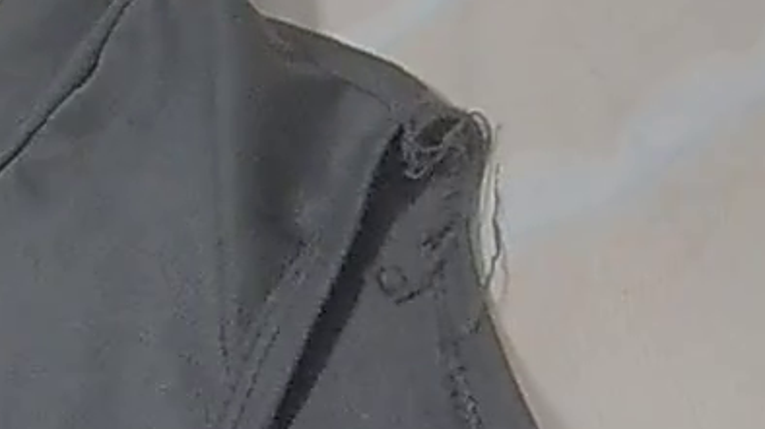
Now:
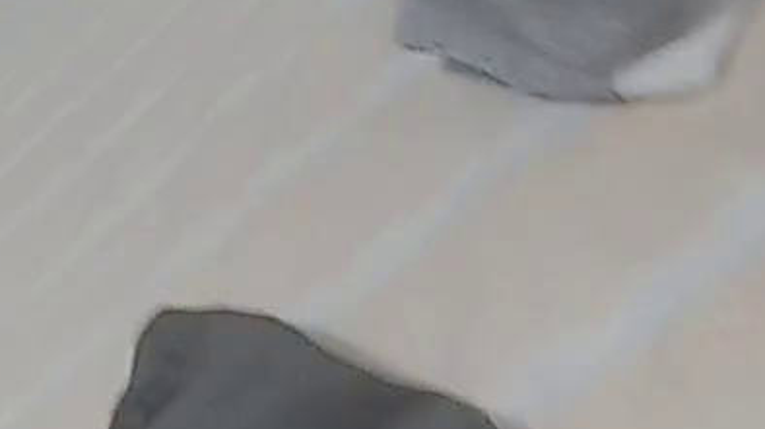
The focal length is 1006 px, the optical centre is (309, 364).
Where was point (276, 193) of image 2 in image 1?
out of view
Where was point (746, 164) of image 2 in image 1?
out of view
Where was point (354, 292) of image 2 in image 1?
out of view
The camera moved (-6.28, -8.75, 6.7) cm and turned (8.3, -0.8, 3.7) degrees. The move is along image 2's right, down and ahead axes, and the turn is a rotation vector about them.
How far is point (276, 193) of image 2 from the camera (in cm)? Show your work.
Same point in image 1: out of view, so can't triangulate
Estimated depth ≈ 34.4 cm
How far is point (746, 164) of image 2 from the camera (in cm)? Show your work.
Same point in image 1: out of view, so can't triangulate
Estimated depth ≈ 21.6 cm
